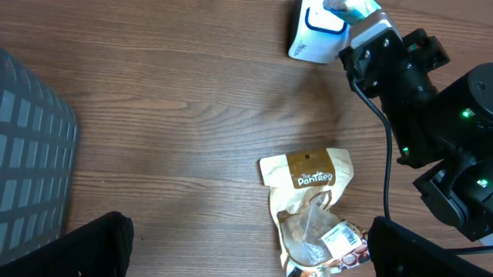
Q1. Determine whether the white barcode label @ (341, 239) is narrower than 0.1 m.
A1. yes

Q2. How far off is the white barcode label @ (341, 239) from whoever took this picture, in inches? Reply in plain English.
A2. In camera coordinates, the white barcode label @ (341, 239) has a depth of 14.5 in.

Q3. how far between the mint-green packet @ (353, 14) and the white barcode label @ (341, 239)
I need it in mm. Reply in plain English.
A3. distance from the mint-green packet @ (353, 14) to the white barcode label @ (341, 239) is roughly 316 mm

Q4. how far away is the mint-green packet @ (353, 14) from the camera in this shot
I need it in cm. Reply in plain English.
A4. From the viewpoint of this photo, the mint-green packet @ (353, 14) is 32.6 cm away.

